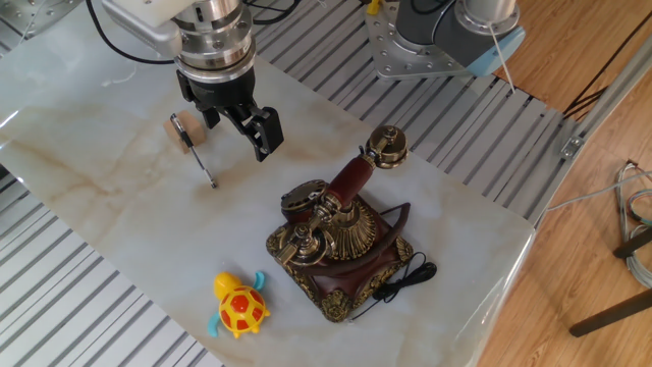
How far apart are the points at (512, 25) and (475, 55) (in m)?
0.079
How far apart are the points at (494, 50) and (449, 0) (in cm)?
13.5
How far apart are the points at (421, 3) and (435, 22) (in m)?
0.047
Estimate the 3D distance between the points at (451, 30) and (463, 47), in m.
0.040
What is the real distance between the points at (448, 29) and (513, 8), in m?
0.130
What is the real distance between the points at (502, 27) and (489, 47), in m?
0.042
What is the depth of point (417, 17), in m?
0.934
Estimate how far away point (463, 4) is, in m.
0.831
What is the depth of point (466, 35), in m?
0.851
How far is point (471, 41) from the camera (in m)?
0.854
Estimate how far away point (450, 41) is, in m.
0.898
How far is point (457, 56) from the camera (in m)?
0.906
